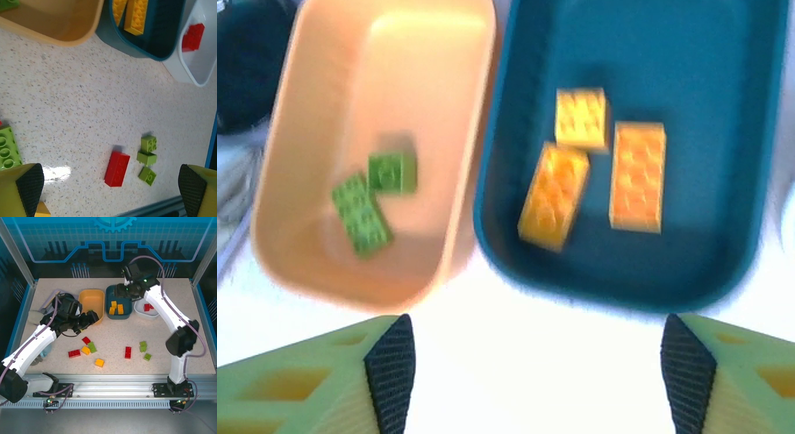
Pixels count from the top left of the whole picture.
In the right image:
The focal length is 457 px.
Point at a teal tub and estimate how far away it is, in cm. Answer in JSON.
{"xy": [670, 13], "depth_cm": 32.8}
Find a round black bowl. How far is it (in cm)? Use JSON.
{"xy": [222, 53], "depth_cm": 43.2}
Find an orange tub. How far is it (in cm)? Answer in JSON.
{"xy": [372, 59], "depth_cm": 39.1}
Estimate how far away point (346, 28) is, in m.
0.38
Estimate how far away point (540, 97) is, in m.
0.34
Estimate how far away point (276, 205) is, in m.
0.34
